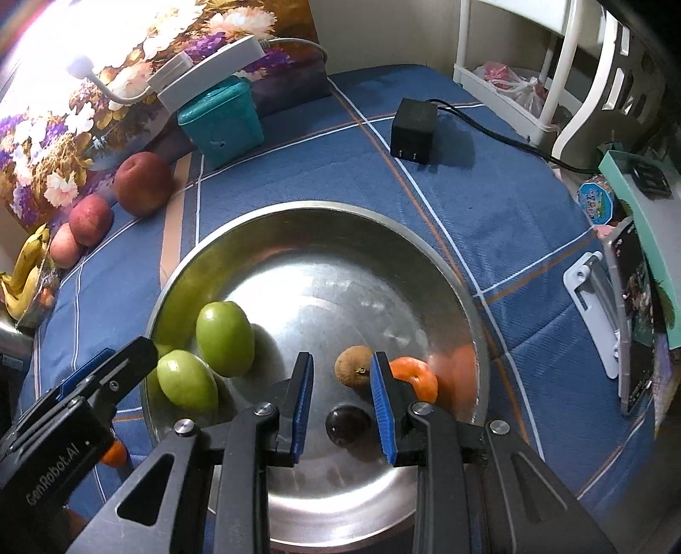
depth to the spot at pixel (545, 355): 0.144 m
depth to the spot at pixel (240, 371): 0.154 m
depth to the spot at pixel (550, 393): 0.133 m
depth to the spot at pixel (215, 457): 0.063 m
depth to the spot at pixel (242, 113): 0.202 m
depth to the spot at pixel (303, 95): 0.263 m
